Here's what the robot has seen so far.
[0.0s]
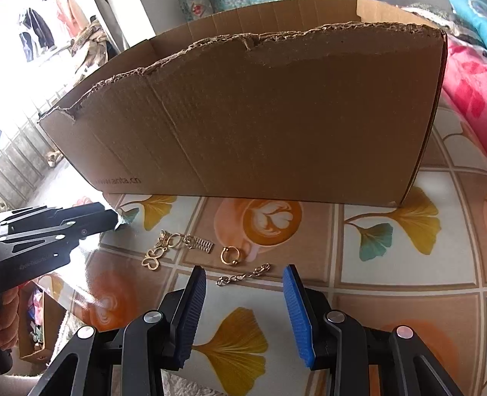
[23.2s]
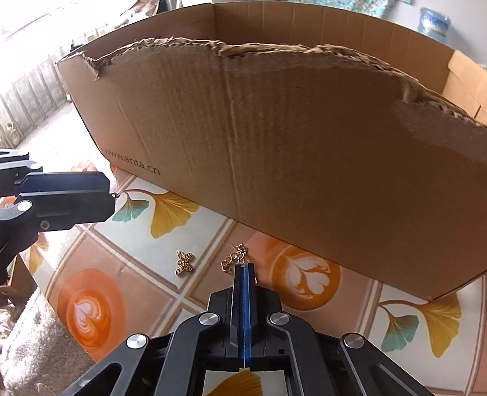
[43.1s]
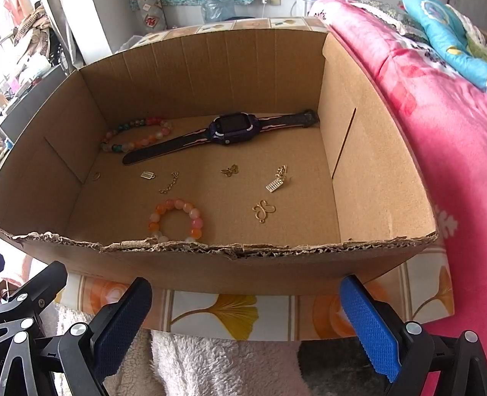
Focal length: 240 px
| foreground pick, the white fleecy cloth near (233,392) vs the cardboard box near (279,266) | The cardboard box. |
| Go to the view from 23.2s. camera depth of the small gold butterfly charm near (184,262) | 13 centimetres. |
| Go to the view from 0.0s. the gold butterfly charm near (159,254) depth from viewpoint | 16 centimetres. |
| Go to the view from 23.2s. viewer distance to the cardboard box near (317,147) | 7 centimetres. |
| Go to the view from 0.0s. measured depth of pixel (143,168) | 17 centimetres. |
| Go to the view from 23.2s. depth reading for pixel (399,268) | 10 centimetres. |
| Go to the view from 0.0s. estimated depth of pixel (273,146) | 12 centimetres. |
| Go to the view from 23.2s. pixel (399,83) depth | 4 centimetres. |
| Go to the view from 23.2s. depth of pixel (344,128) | 6 centimetres. |
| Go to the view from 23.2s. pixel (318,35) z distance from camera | 21 centimetres. |
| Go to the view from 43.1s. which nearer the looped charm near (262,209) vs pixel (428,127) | The looped charm near (262,209). |
